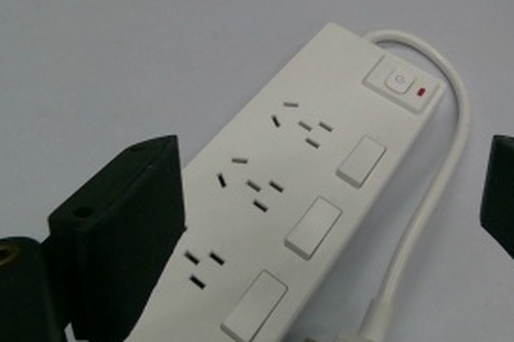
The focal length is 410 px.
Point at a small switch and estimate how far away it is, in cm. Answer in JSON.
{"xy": [247, 318], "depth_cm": 17.0}
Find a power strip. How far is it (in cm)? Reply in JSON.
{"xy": [285, 179], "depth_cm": 20.4}
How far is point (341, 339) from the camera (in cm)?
16.2
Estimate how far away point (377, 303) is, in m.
0.175
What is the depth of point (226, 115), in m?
0.250
